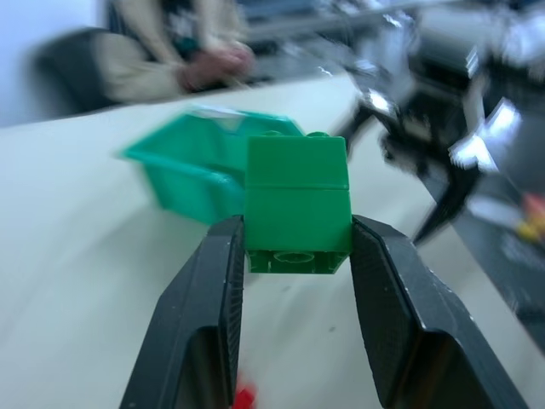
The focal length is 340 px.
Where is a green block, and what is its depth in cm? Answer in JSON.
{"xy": [297, 205], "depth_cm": 9.8}
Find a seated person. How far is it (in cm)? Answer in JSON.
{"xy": [170, 52], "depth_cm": 84.3}
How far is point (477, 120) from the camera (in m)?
0.225
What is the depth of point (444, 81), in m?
0.204
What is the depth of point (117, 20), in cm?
82.8
